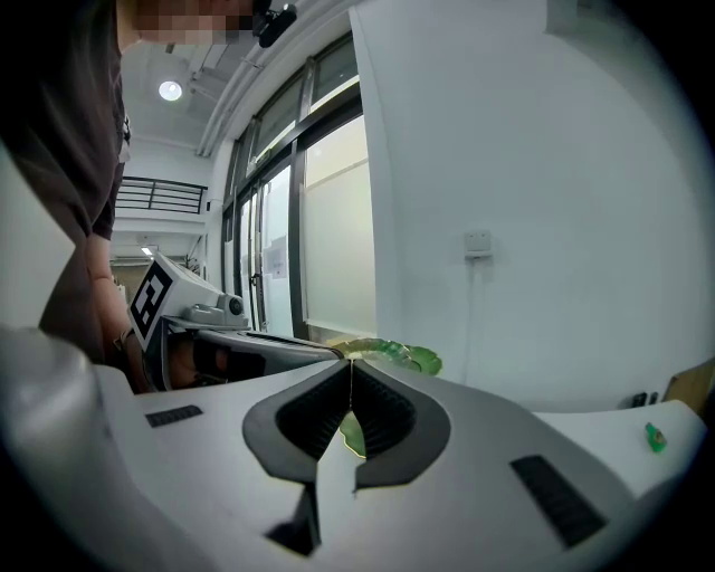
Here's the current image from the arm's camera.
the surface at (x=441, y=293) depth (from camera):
54.8 centimeters
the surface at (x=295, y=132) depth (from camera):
133.2 centimeters
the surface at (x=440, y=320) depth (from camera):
55.3 centimeters
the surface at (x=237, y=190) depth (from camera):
231.5 centimeters
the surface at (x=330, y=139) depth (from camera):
125.3 centimeters
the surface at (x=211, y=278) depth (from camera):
284.2 centimeters
